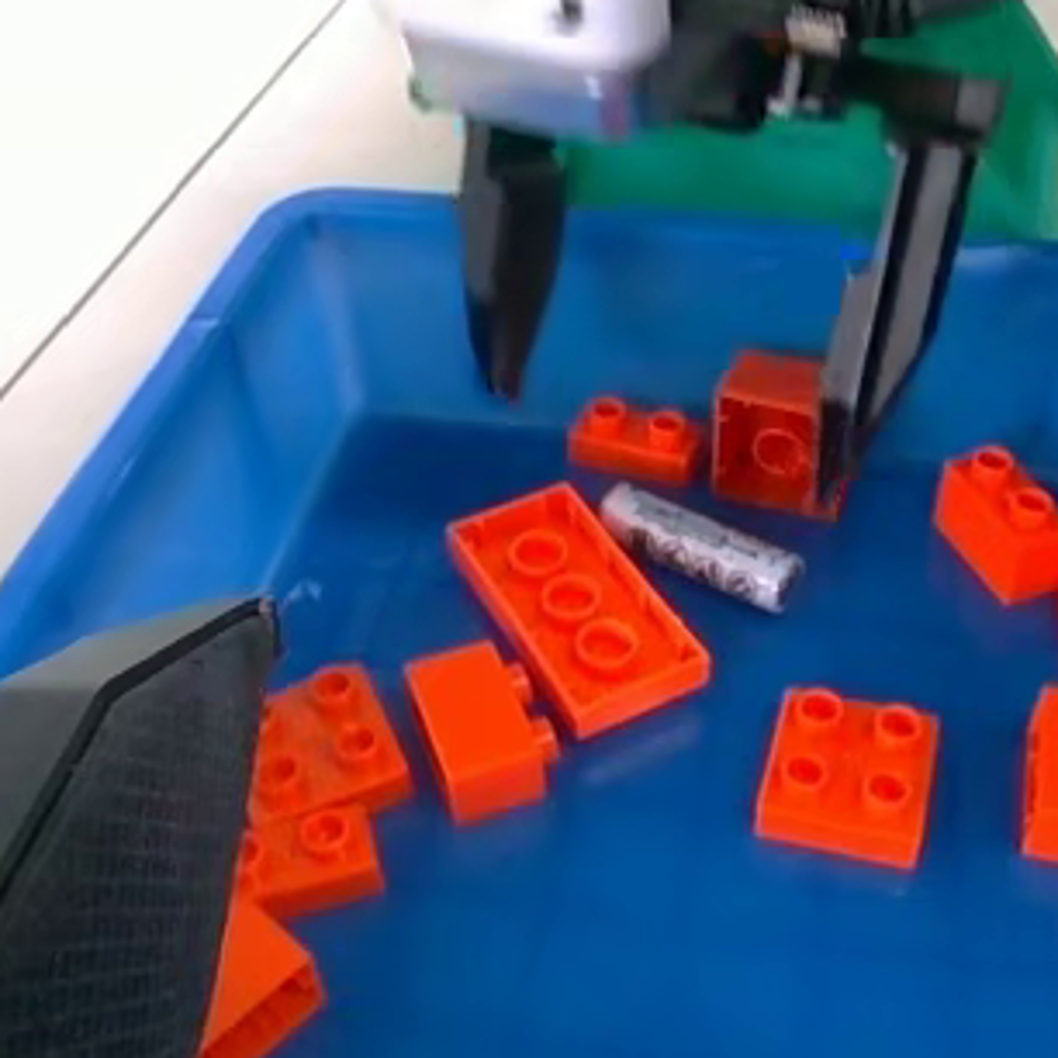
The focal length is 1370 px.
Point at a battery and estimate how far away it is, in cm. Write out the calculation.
Pixel: (662, 534)
Edges: (599, 506), (791, 587)
Size in the image = √((791 − 599)² + (587 − 506)²) = 208 px
Actual size ≈ 4.8 cm
Distance from the camera = focal length × actual size / size in the image = 1370 × 4.8 / 208 = 31.6 cm
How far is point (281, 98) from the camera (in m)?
0.50
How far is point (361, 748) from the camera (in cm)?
26.1
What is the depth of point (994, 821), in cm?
25.7
